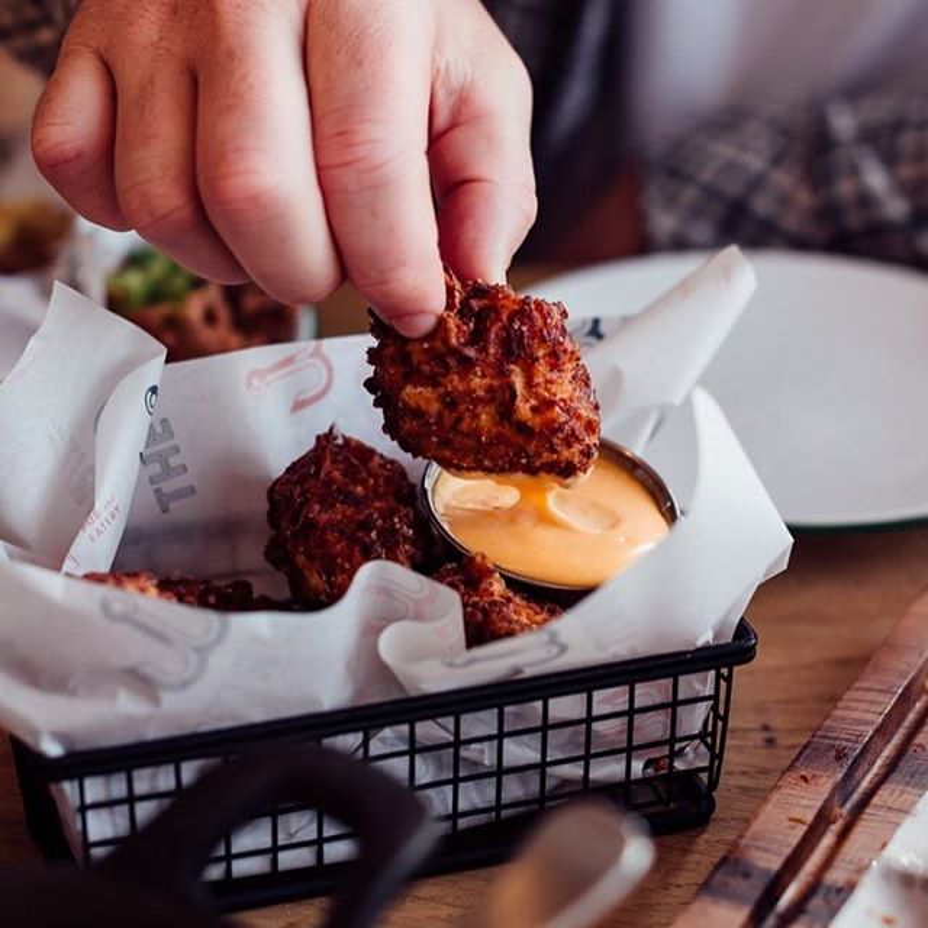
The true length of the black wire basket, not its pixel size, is 0.148 m.
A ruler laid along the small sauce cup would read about 0.057 m.
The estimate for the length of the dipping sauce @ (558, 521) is 0.055 m.
